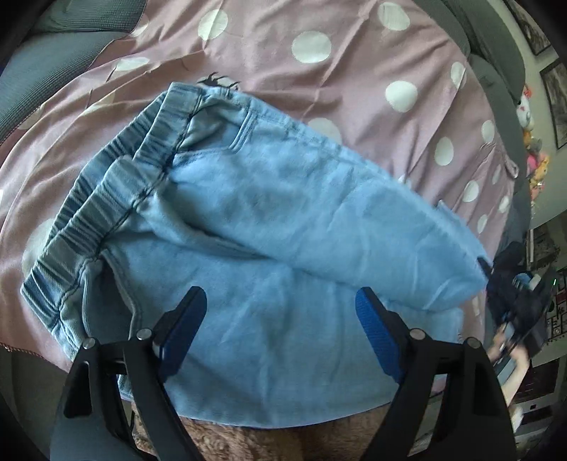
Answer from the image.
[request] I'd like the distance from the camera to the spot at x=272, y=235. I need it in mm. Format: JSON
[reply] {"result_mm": 175}
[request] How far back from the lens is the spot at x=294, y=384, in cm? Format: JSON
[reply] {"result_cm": 14.7}
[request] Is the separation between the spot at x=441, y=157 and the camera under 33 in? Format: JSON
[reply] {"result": true}
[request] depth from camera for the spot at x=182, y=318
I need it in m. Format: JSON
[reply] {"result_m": 0.078}
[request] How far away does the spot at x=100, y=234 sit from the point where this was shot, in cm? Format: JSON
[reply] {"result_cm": 10.9}
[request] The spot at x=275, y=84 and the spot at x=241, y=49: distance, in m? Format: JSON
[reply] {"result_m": 0.103}
